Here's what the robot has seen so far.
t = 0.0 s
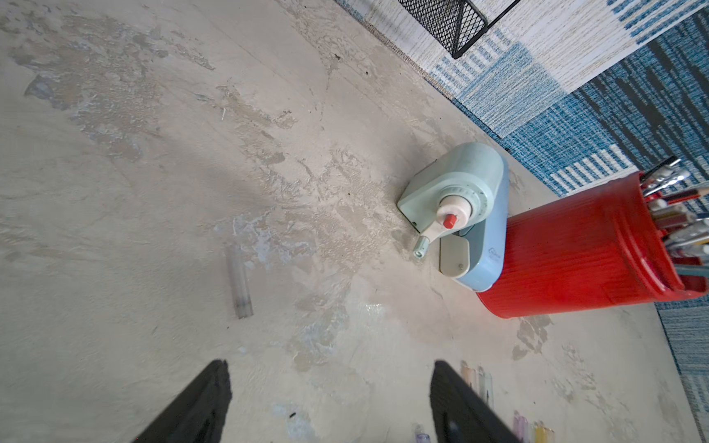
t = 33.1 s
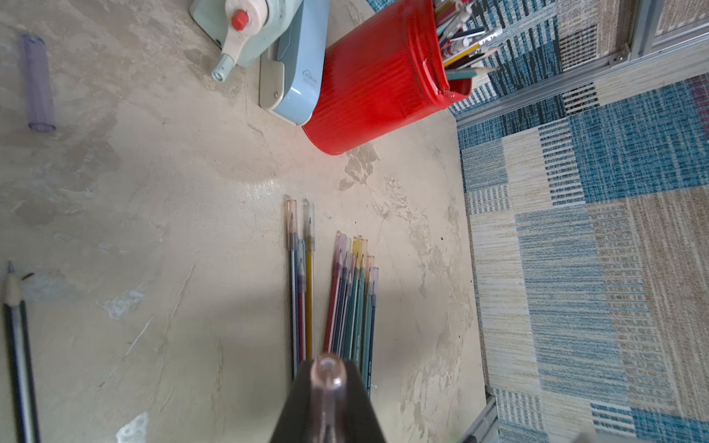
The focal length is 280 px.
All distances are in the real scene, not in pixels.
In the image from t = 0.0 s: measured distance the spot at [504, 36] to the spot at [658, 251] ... 13.5 inches
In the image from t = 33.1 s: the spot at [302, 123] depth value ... 10.4 inches
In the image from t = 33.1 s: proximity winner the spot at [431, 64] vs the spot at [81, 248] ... the spot at [81, 248]
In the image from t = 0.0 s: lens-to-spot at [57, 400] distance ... 4.7 inches
